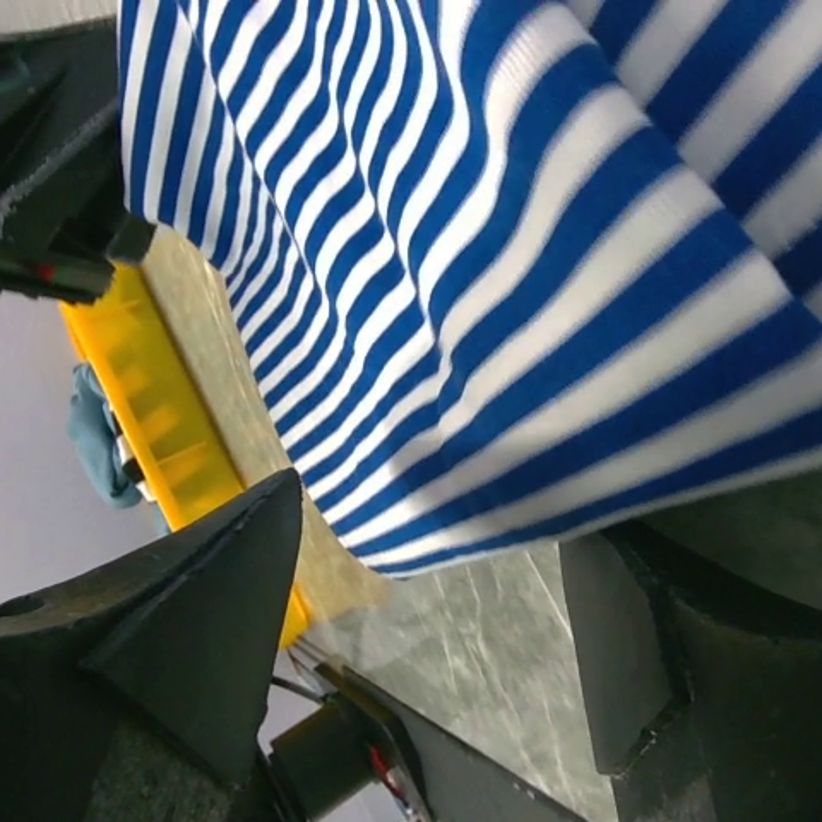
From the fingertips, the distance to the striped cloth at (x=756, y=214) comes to 0.090 meters.
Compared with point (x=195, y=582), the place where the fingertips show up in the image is higher.
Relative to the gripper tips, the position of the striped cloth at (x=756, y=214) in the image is higher.
